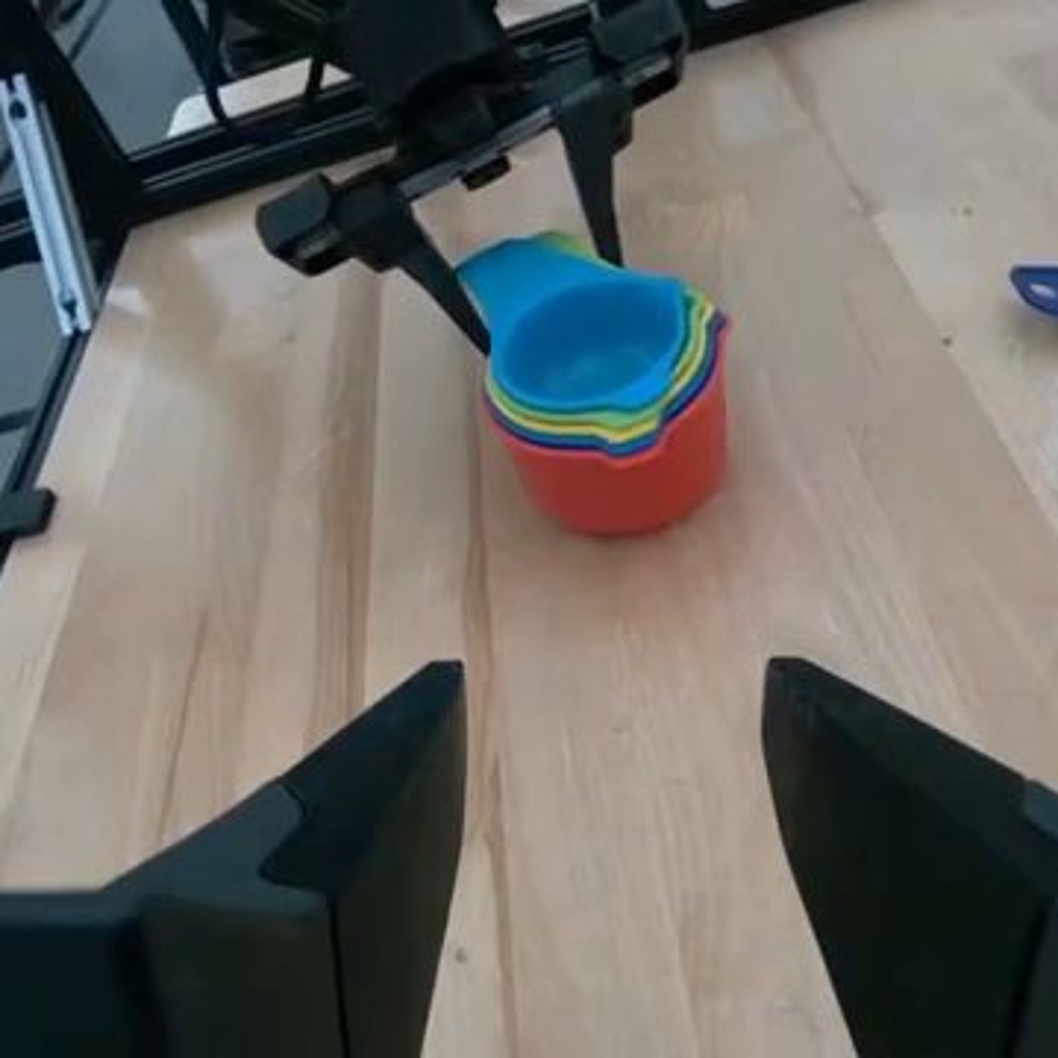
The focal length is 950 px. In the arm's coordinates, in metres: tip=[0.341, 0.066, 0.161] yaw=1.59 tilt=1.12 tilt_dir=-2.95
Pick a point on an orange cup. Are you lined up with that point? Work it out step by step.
Orange cup: pixel (609, 498)
Going straight down, the gripper lands at: (785, 1051)
Gap right in the image ≈ -0.025 m
Gap up in the image ≈ 0.160 m
Image right, in the arm's axes = (cos(yaw), sin(yaw)) = (cos(1.59), sin(1.59)) = (-0.019, 1.000)
Image up, in the arm's axes = (-sin(yaw), cos(yaw)) = (-1.000, -0.019)
Move = gap right * image right + gap up * image up = -0.025 * (-0.019, 1.000) + 0.160 * (-1.000, -0.019) = (-0.160, -0.028) m
New position = tip + move = (0.341, 0.066) + (-0.160, -0.028) = (0.181, 0.038) m
Distance to move = sqrt((-0.160)^2 + (-0.028)^2) = 0.162 m
Lined up (within 0.02 m)? 0.162 >= 0.02, so no
